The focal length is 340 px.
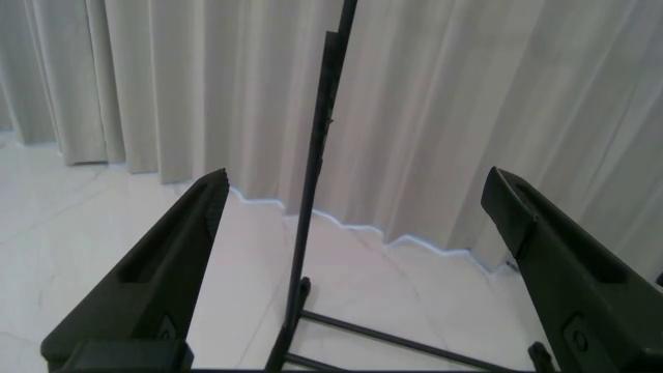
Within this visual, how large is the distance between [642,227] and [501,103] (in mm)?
665

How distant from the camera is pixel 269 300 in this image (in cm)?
98.4

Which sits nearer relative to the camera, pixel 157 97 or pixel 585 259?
pixel 585 259

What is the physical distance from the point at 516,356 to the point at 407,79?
0.910m

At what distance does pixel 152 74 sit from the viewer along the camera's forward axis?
4.051 feet

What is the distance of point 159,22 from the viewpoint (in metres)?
1.129

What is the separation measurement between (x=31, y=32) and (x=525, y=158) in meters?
1.848

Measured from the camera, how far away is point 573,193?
1140 mm

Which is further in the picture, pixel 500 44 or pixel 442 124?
pixel 442 124

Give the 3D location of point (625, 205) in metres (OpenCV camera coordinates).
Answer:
(0.997, 0.055, 1.133)

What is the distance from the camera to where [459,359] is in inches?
35.64

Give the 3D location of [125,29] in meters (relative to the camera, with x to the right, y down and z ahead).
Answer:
(-0.715, -0.560, 1.166)

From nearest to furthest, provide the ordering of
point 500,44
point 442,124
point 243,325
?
point 243,325, point 500,44, point 442,124

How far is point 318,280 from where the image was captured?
43.30 inches

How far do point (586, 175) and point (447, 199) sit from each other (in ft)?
1.466

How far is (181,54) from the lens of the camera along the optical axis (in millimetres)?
1190

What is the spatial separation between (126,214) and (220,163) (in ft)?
1.258

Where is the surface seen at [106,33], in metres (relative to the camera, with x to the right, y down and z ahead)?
(-0.809, -0.563, 1.202)

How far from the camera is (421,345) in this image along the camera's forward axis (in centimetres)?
92.3

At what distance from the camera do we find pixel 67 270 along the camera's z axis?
93.6cm

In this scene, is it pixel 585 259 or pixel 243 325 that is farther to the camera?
pixel 243 325

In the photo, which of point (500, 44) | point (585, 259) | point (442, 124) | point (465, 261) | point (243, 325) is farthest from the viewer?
point (465, 261)

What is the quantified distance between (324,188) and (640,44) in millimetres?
1068
